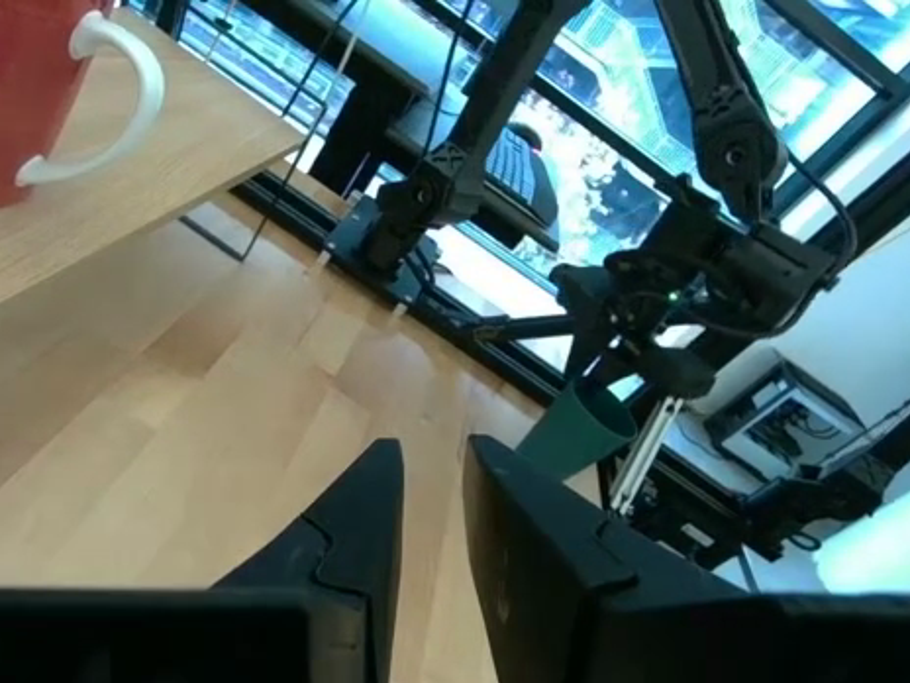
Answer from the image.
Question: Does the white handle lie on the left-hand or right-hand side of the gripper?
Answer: Left

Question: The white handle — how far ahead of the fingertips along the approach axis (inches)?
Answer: 7.0 inches

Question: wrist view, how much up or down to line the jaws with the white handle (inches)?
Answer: Up: 3.6 inches

